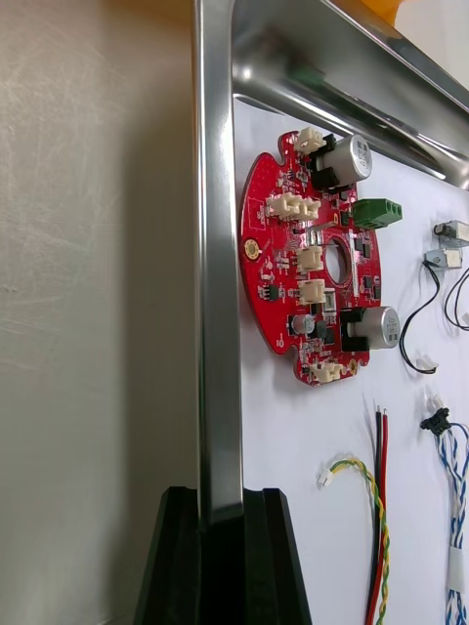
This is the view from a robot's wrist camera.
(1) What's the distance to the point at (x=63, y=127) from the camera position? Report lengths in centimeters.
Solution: About 11.5cm.
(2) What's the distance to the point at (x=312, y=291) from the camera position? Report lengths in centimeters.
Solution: About 14.5cm.
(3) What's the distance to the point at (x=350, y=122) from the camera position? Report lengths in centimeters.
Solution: About 18.9cm.
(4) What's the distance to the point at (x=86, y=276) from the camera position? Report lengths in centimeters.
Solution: About 11.5cm.
